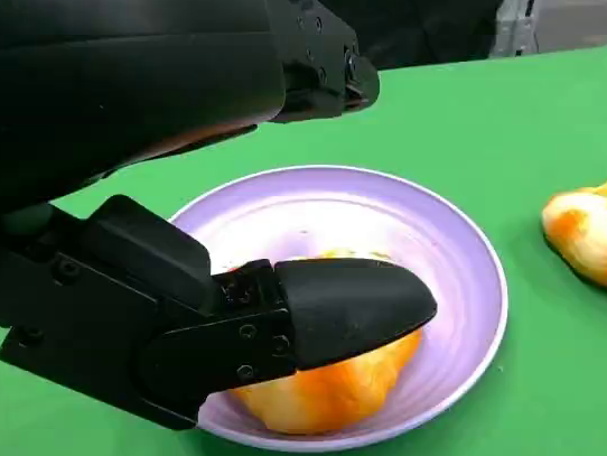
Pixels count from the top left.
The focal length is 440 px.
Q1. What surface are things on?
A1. They are on a plain green surface.

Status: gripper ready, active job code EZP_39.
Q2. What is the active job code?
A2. EZP_39

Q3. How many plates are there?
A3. One plate

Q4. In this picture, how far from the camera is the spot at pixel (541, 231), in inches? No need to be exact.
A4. 11

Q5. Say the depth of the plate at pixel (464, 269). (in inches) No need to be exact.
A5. 10

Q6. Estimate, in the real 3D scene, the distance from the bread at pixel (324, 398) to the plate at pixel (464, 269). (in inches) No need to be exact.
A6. 5

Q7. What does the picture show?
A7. A black robotic gripper is over a round dish holding a golden-brown bread-like item, with another similar item off to the right.

